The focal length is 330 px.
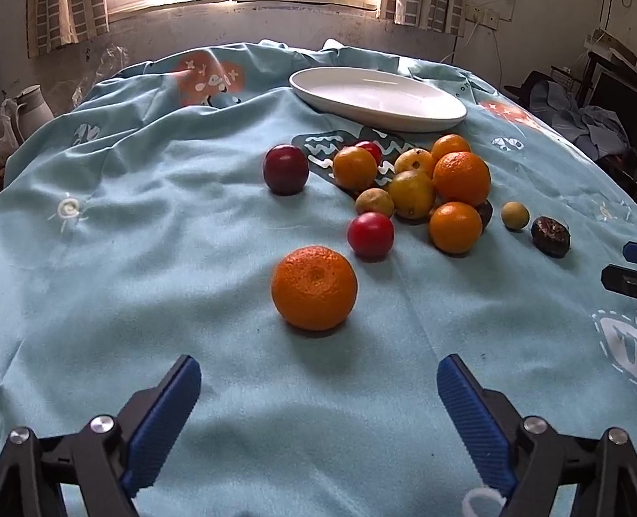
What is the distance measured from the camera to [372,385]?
0.500 ft

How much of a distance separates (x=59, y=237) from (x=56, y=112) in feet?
3.90

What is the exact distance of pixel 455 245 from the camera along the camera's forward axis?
21.7 centimetres

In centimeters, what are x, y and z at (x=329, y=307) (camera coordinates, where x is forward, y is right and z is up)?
(16.0, 0.6, -2.4)

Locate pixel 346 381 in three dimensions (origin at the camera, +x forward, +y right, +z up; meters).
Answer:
(0.152, 0.014, -0.060)

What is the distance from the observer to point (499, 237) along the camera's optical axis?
0.825ft

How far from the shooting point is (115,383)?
0.14 meters

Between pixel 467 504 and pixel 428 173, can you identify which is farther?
pixel 428 173

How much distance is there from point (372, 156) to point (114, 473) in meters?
0.30

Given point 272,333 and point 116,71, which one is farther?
point 116,71

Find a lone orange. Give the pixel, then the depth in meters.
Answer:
[314, 287], 0.159 meters

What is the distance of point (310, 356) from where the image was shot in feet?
0.53

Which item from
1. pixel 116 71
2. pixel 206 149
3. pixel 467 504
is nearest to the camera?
pixel 467 504

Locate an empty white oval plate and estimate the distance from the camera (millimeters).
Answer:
[377, 99], 458 millimeters

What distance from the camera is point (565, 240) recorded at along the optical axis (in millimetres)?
233

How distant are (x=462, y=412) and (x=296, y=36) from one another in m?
1.30

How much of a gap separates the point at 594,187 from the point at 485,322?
372mm

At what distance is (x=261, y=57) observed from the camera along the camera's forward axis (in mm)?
467

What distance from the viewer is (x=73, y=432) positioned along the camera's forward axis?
110mm
